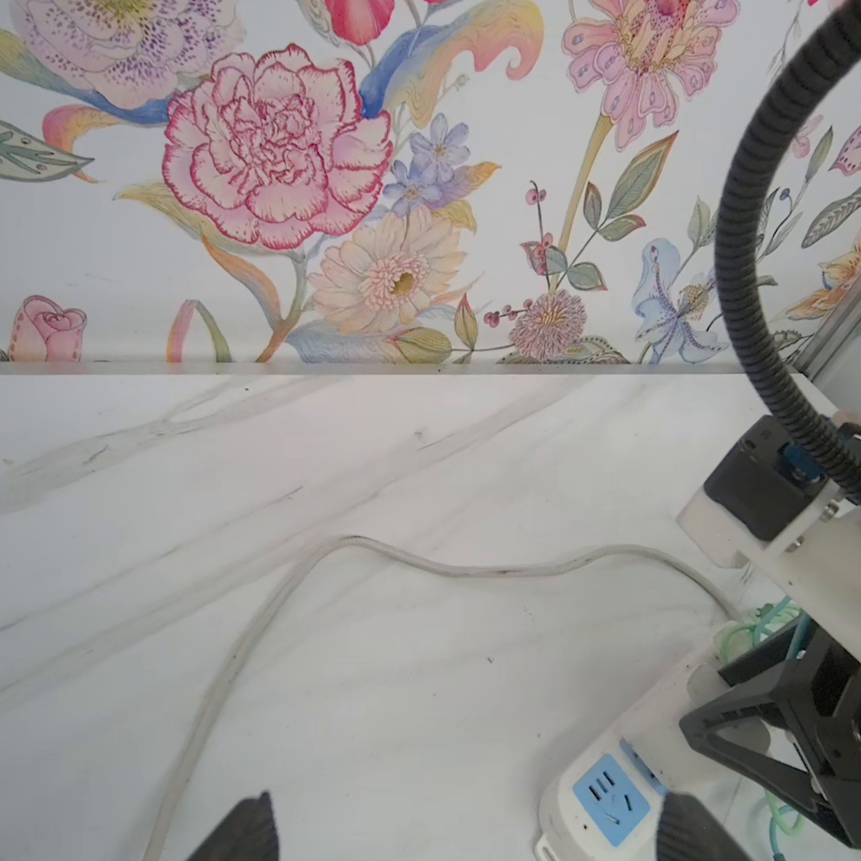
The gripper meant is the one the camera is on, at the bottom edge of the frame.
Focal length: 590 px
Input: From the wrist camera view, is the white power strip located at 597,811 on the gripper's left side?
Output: No
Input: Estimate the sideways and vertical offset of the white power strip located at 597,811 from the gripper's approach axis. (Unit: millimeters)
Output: 66 millimeters to the right; 185 millimeters down
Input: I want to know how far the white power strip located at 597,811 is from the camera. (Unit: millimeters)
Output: 305 millimeters
